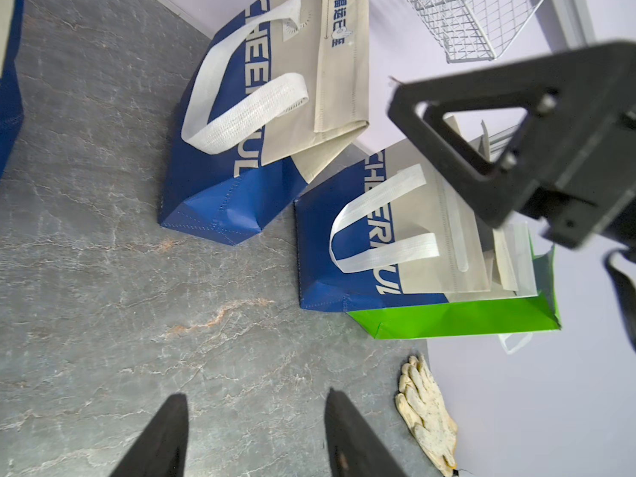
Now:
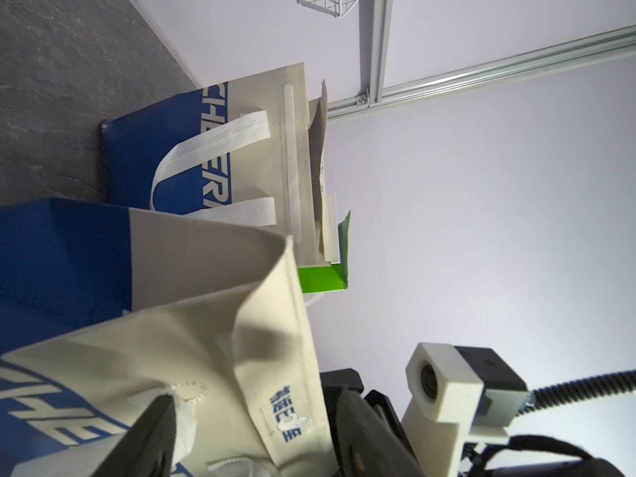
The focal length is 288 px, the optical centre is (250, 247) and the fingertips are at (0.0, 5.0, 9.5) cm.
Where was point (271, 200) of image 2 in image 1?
[432, 235]
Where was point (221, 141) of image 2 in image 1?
[382, 195]
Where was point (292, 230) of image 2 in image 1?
[458, 261]
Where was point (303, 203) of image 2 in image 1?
[466, 235]
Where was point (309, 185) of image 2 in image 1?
[471, 218]
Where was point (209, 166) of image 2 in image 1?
[374, 216]
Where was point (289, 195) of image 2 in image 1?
[451, 229]
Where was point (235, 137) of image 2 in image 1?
[394, 189]
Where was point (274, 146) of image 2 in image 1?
[431, 190]
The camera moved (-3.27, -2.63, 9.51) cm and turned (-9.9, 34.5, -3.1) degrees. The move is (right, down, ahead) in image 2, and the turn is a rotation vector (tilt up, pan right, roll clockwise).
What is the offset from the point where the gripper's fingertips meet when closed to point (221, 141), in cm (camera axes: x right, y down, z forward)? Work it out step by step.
Match in image 1: (382, 195)
Lens distortion: small, but non-square pixels can throw off triangulation
Depth ≈ 28.9 cm
Right of the camera ≈ -2.9 cm
Down from the camera ≈ -9.9 cm
Offset = (right, down, depth) - fingertips = (-2.9, -9.9, 28.9) - (0.0, 5.0, 9.5) = (-2.9, -14.9, 19.4) cm
Between the fingers? no
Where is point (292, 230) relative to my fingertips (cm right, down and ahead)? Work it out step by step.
Match in image 1: (458, 261)
Lens distortion: small
With the camera's turn undone = (458, 261) rotated by (9.9, -34.5, 3.1) degrees = (257, 217)
Shift in x = 257 - 292 = -35 px
Pixels from centre = 257 - 250 = 7 px
Depth = (focal length × move right - pixels from centre × move ahead) / shift = (288 × (-3.27) - 7 × 9.51) / (-35) = (-941.76 - 66.57) / (-35) = -1008.33 / (-35) = 28.8 cm
Right of the camera = (x - centre x) × depth / focal length = (292 - 250) × 28.8 / 288 = 4.2 cm
Down from the camera = (y - centre y) × depth / focal length = (230 - 247) × 28.8 / 288 = -1.7 cm
Offset = (right, down, depth) - fingertips = (4.2, -1.7, 28.8) - (0.0, 5.0, 9.5) = (4.2, -6.7, 19.3) cm
Between the fingers? no
